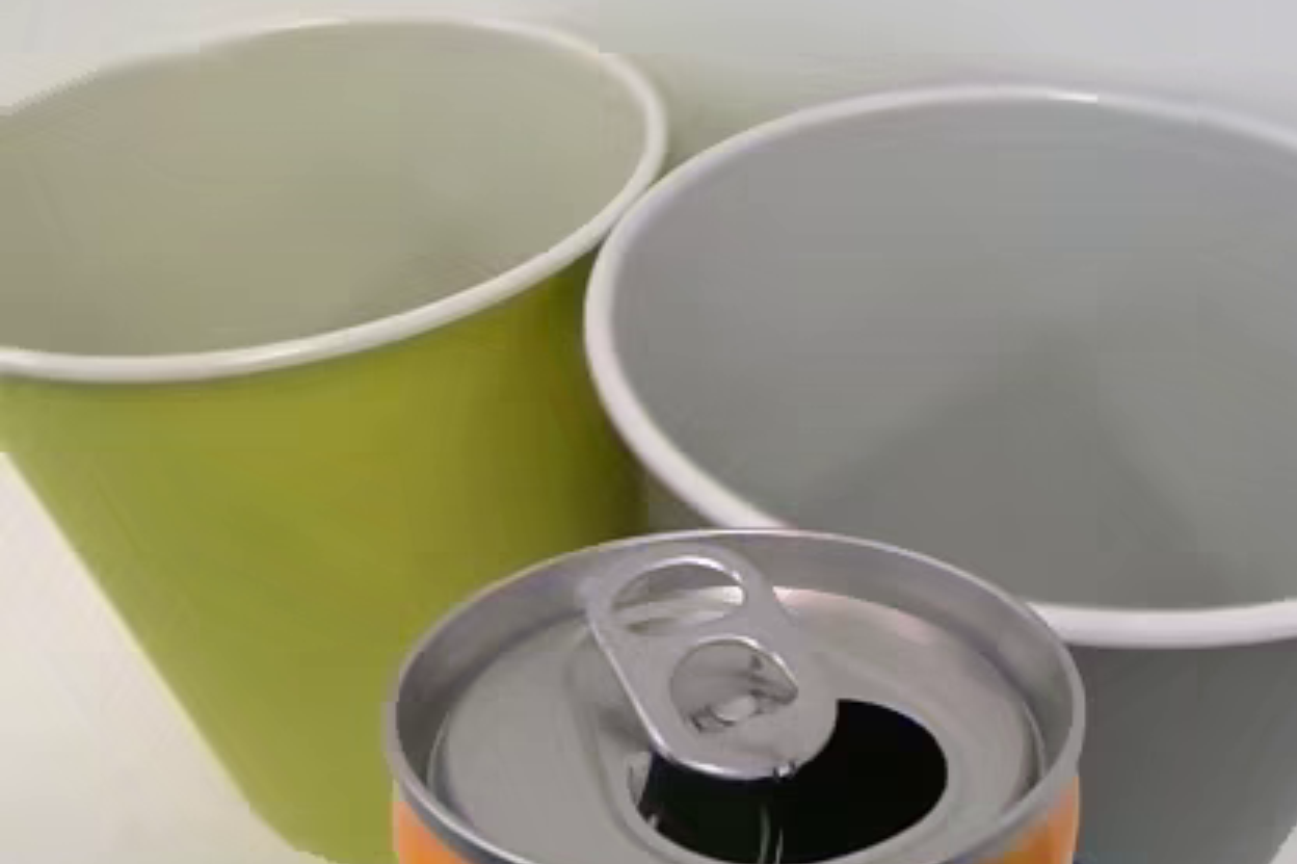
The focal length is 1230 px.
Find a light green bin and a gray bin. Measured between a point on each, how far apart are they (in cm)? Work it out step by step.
Light green bin: pixel (297, 388), depth ≈ 26.0 cm
Gray bin: pixel (1046, 422), depth ≈ 40.2 cm
Offset in the image plane ≈ 19.4 cm
Depth offset = 40.2 - 26.0 = 14.2 cm
Total distance = sqrt(offset in the image plane^2 + depth offset^2) = sqrt(19.4^2 + 14.2^2) = 24.0 cm
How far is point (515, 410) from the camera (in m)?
0.300
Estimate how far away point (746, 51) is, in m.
0.381
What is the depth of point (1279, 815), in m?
0.267
